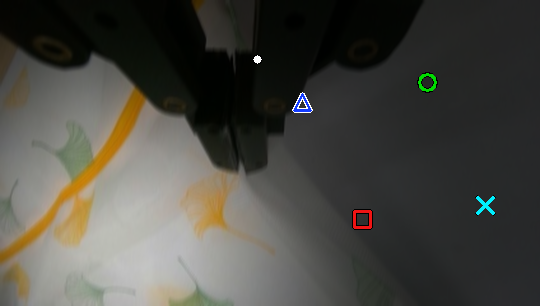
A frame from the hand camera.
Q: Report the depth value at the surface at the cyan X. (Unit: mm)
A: 125 millimetres
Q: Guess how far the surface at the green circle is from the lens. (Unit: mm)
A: 120 millimetres
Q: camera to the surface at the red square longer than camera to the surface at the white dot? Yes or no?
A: Yes
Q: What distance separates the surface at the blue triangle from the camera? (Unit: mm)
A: 140 millimetres
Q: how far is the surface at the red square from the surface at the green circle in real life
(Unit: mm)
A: 74 millimetres
